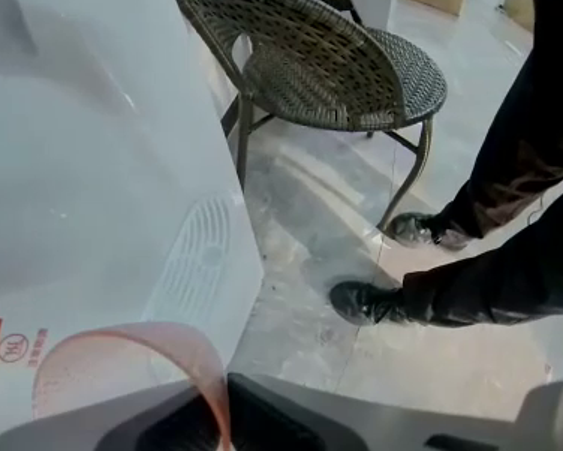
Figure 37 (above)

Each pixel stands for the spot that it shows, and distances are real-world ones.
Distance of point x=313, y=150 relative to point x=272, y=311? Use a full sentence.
Between point x=272, y=311 and point x=313, y=150, the distance is 574 mm.
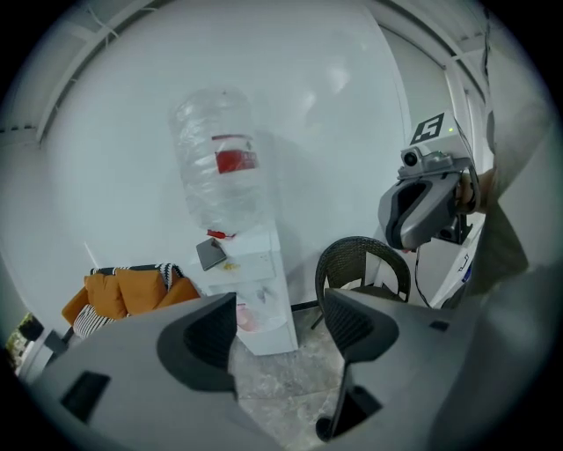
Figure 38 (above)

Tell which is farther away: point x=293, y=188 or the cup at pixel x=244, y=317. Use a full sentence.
Between point x=293, y=188 and the cup at pixel x=244, y=317, the one lying at greater depth is point x=293, y=188.
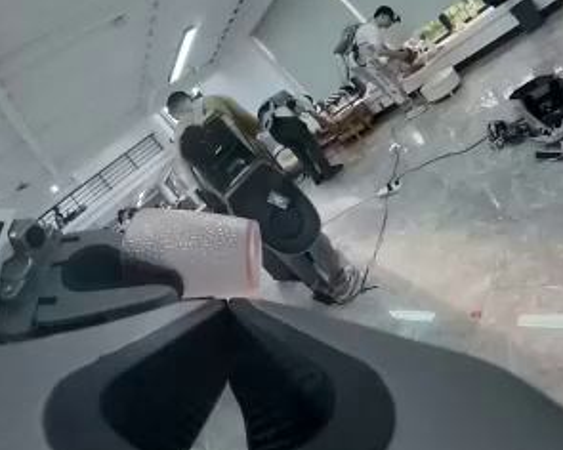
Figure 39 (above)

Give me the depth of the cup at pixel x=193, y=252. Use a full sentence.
Relative to the camera, the cup at pixel x=193, y=252 sits at a depth of 205 mm.
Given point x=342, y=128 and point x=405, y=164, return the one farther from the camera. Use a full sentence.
Comparing point x=342, y=128 with point x=405, y=164, the object at greater depth is point x=342, y=128.
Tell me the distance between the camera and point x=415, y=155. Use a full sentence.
In this image, the depth of point x=415, y=155 is roughly 2448 mm.
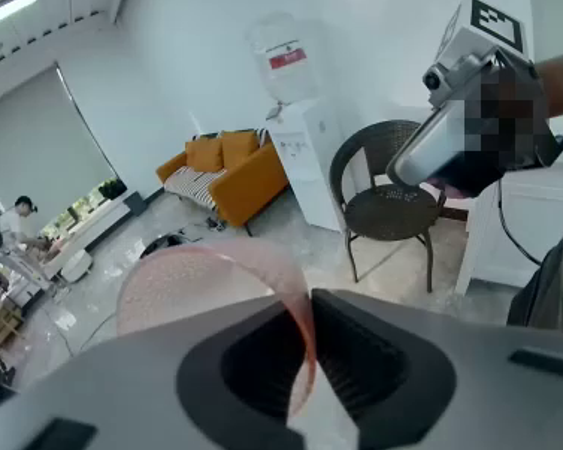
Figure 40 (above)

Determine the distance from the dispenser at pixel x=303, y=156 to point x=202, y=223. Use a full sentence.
Going straight from the dispenser at pixel x=303, y=156 to point x=202, y=223 covers 1494 mm.
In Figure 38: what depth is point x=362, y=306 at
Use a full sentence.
The distance from the camera to point x=362, y=306 comes out to 57 mm.
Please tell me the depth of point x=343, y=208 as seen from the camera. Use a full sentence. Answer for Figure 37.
Point x=343, y=208 sits 742 mm from the camera.
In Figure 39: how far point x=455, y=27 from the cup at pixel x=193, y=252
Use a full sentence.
The real-world distance between point x=455, y=27 and the cup at pixel x=193, y=252 is approximately 3999 mm.
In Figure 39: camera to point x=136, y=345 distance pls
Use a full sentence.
The camera is separated from point x=136, y=345 by 76 mm.
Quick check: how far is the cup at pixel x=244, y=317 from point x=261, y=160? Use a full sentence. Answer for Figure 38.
The segment joining the cup at pixel x=244, y=317 and point x=261, y=160 has a length of 716 mm.
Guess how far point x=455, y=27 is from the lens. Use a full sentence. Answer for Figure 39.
The depth of point x=455, y=27 is 2724 mm.
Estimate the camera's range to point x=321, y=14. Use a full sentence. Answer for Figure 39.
The z-distance from the camera to point x=321, y=14 is 3414 mm.
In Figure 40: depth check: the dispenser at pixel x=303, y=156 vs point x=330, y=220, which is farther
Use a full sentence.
Between point x=330, y=220 and the dispenser at pixel x=303, y=156, the one that lies farther from the camera is point x=330, y=220.
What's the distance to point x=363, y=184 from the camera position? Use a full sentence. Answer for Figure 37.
Along the camera's viewing axis, point x=363, y=184 is 782 mm out.
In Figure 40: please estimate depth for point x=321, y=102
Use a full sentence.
The camera sees point x=321, y=102 at a depth of 1082 mm.
